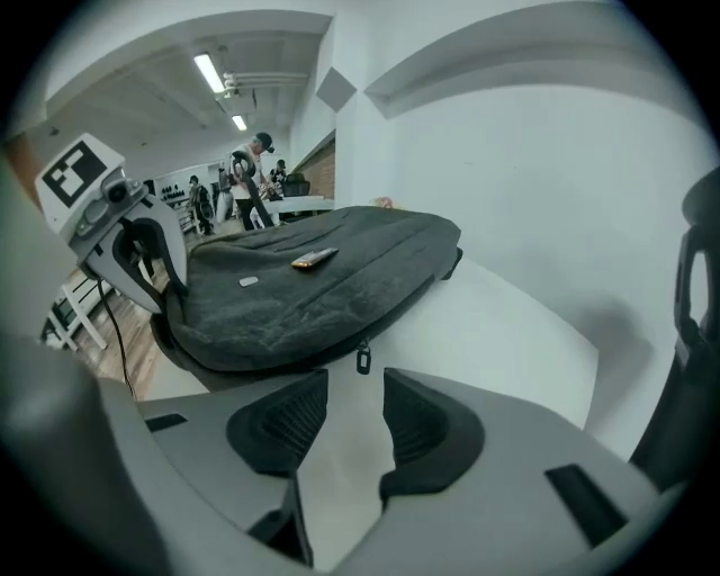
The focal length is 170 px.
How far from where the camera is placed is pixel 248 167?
0.776 m

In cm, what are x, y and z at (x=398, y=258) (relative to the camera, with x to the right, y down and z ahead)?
(4.4, -3.0, 18.9)

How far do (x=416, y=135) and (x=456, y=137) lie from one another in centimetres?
23.6

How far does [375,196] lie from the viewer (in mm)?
967

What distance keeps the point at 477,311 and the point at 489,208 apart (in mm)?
453

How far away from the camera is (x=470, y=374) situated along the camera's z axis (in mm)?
140

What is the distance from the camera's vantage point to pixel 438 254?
0.204 m

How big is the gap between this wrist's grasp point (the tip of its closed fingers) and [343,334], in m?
0.020

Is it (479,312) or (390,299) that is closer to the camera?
(390,299)

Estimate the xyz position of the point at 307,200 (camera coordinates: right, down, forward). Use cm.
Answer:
(-48.8, -78.6, 145.9)

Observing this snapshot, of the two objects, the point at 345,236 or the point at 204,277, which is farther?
the point at 345,236

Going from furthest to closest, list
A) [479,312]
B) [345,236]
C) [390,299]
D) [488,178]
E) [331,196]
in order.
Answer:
[331,196] > [488,178] > [345,236] > [479,312] > [390,299]

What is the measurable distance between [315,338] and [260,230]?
307mm

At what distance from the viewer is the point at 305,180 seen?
9.494ft

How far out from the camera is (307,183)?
2.740 m

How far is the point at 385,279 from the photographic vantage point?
0.515 ft

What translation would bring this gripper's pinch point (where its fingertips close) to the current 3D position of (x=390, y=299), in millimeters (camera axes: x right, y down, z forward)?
(33, -41, 32)

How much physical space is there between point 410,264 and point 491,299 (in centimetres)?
18.8

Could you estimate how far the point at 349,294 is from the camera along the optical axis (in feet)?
0.458

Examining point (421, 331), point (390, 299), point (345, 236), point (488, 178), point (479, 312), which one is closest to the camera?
point (390, 299)

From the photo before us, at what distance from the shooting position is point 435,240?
0.227m

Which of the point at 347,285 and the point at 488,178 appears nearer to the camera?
the point at 347,285

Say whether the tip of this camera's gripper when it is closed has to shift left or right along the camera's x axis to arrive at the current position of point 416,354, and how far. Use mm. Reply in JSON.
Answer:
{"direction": "right", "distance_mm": 65}

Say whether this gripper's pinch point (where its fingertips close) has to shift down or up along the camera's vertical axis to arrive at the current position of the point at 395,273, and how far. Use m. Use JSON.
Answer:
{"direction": "up", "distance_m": 0.064}

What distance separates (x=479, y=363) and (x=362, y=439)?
13.8 cm

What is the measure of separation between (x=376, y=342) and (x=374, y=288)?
0.206 feet

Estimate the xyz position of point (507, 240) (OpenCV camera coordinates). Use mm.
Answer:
(466, -140, 426)
